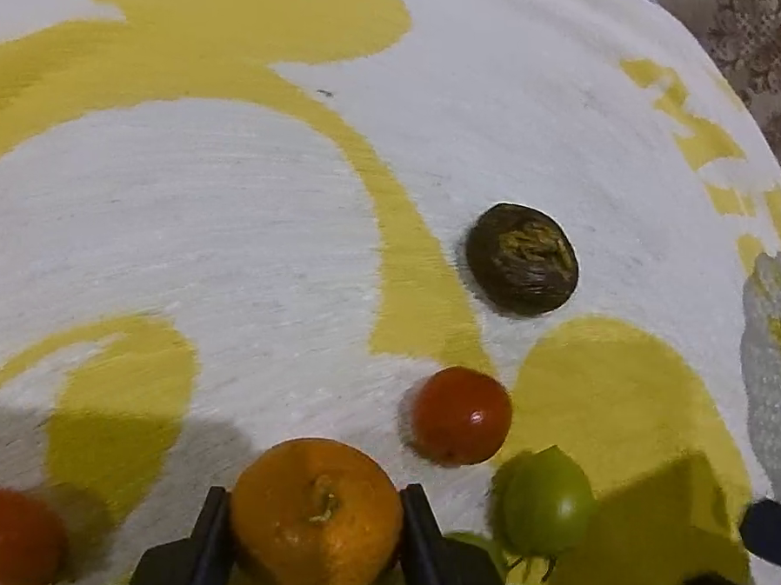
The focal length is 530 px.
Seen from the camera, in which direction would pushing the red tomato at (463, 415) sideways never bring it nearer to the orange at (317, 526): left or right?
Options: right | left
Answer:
right
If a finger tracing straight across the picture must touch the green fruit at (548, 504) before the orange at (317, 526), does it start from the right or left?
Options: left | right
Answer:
right
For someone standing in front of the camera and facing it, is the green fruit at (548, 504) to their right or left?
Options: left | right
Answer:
left
